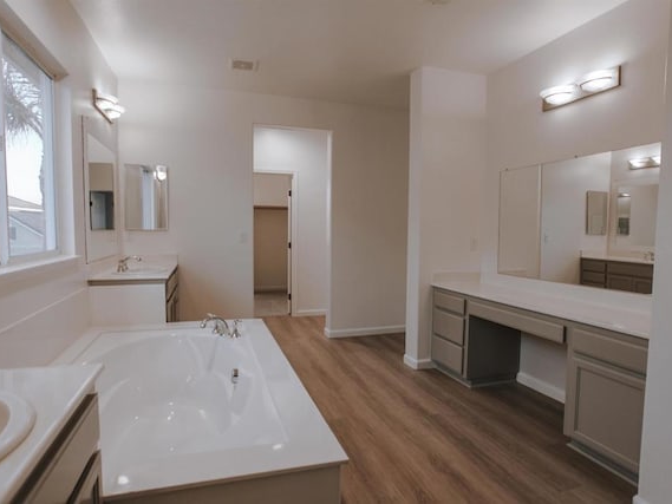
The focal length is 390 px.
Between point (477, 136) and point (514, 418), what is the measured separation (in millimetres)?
2355

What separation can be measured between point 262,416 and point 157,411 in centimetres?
106

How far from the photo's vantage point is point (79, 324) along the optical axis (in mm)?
2489

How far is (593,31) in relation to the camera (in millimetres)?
2627

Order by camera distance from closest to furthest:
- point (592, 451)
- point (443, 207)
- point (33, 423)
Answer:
point (33, 423) → point (592, 451) → point (443, 207)

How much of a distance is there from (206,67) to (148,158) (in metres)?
1.07

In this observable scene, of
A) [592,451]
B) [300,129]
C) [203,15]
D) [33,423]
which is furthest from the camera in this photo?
[300,129]

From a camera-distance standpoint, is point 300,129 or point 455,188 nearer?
point 455,188

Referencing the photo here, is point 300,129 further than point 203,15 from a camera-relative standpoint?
Yes

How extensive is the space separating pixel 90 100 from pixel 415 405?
3.18 meters

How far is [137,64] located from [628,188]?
3820 mm

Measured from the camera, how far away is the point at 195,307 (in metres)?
3.99

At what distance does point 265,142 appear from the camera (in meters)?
5.14

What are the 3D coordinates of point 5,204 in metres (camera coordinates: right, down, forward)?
(-1.48, -0.21, 1.71)

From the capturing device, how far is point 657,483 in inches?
64.4

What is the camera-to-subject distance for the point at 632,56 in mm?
2396

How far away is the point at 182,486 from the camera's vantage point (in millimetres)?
1137

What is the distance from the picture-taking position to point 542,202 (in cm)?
300

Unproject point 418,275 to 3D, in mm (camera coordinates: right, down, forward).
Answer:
(726, 208, 3447)

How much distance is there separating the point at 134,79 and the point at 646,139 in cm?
410

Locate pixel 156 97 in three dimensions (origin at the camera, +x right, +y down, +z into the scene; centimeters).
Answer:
(-176, -151, 378)

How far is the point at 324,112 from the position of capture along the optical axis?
4.28 m
